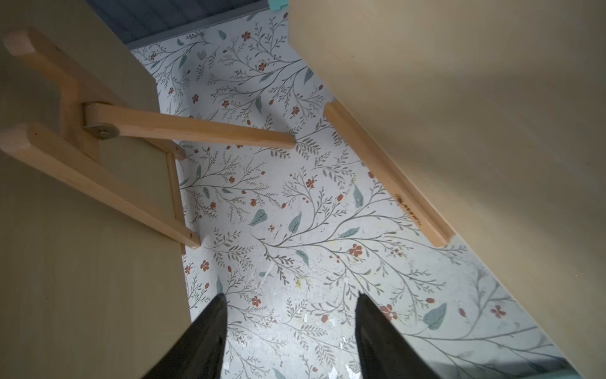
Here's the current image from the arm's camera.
distance camera to point (377, 318):
79 mm
distance from camera to point (401, 32):
161 mm
camera depth of point (409, 303):
254 mm
point (222, 231) camera depth:
349 mm
farther target (point (173, 64), point (515, 330)):
point (173, 64)
point (376, 75) distance from viewpoint:
199 mm
